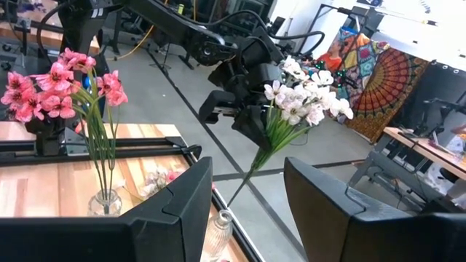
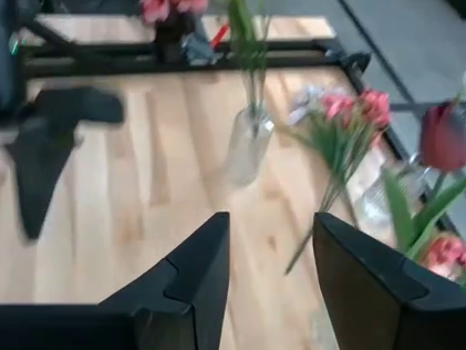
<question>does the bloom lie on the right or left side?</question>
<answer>Right</answer>
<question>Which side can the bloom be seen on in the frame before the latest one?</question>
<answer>Left</answer>
